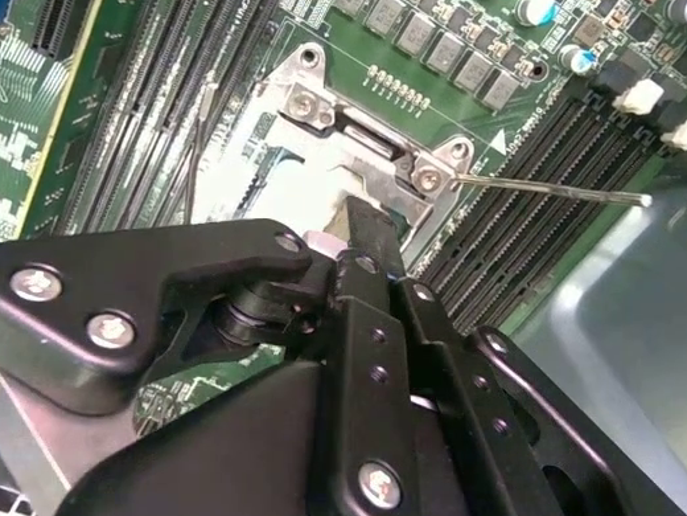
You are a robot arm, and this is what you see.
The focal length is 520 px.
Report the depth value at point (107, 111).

Estimated at 6.4 inches.

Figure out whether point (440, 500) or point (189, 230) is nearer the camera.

Point (440, 500) is closer to the camera.

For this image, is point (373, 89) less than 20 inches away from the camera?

yep

